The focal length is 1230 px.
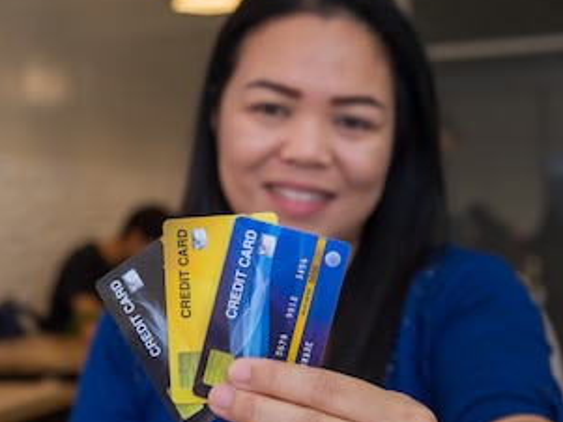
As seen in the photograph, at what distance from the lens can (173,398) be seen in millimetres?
861

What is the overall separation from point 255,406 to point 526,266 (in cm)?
823

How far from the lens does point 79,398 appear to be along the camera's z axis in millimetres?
1477

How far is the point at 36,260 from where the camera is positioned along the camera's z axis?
645cm

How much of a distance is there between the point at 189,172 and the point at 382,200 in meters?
0.26

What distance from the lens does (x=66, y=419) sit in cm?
459

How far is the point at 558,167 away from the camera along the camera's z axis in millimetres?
8782

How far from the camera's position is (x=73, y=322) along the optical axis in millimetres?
5753

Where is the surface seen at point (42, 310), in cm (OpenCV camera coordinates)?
(-128, 54, 651)

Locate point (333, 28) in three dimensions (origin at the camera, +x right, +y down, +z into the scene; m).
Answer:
(0.06, -0.21, 1.41)

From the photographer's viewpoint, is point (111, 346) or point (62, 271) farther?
point (62, 271)

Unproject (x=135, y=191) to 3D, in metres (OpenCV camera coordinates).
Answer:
(-0.94, -0.13, 7.87)

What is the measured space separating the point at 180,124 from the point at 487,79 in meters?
2.22

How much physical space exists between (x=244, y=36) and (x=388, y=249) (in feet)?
0.99

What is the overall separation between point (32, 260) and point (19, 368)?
2.02m

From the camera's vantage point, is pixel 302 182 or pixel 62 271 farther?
pixel 62 271

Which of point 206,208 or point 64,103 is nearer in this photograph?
point 206,208

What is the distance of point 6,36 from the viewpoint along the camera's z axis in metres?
6.31

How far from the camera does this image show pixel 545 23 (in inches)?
348

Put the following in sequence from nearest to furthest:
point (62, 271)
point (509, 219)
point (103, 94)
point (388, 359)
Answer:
point (388, 359), point (62, 271), point (103, 94), point (509, 219)

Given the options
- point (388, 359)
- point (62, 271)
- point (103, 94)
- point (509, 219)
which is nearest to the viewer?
point (388, 359)

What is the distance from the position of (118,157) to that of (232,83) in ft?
20.7

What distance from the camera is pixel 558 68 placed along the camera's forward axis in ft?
29.0
